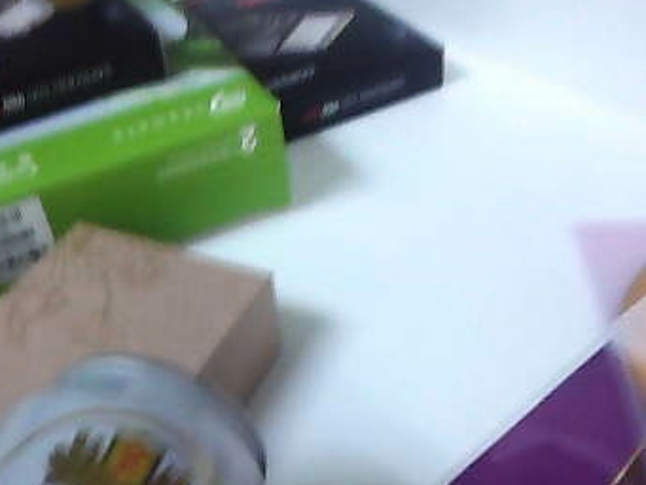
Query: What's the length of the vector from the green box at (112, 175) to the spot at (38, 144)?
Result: 3.3 centimetres
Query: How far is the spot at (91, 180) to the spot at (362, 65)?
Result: 14.7 centimetres
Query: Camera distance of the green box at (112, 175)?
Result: 30.7 centimetres
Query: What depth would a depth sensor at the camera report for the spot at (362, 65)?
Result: 39.4 centimetres
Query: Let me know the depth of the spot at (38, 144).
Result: 31.4 centimetres
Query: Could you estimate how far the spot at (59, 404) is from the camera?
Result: 16.8 centimetres
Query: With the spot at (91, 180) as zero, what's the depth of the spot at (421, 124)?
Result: 9.0 centimetres
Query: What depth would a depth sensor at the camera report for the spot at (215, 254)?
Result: 33.4 centimetres
